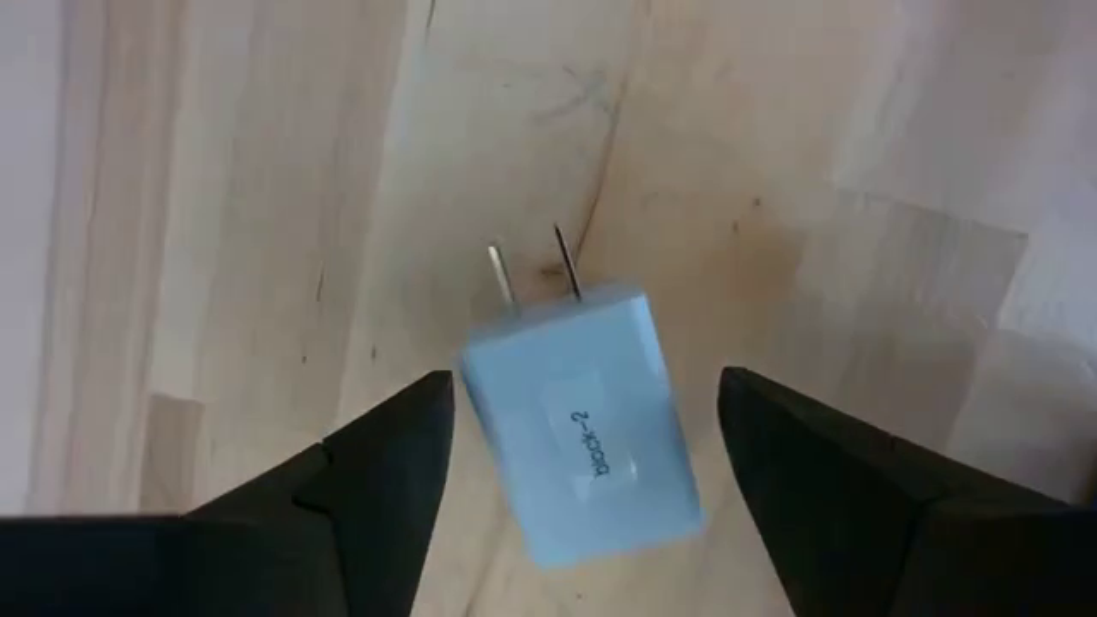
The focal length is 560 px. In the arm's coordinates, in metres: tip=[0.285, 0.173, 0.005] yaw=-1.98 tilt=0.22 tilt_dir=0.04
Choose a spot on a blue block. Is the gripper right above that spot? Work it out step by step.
Blue block: at (561, 367)
Going straight down, the gripper lands at: (599, 397)
Gap right in the image ≈ -0.007 m
Gap up in the image ≈ 0.008 m
Image right, in the arm's axes = (cos(yaw), sin(yaw)) = (cos(-1.98), sin(-1.98)) = (-0.398, -0.917)
Image up, in the arm's axes = (-sin(yaw), cos(yaw)) = (0.917, -0.398)
Move = gap right * image right + gap up * image up = -0.007 * (-0.398, -0.917) + 0.008 * (0.917, -0.398) = (0.010, 0.003) m
New position = tip + move = (0.285, 0.173) + (0.010, 0.003) = (0.295, 0.176) m
Distance to move = sqrt(0.010^2 + 0.003^2) = 0.010 m
Lined up (within 0.02 m)? 0.010 < 0.02, so yes
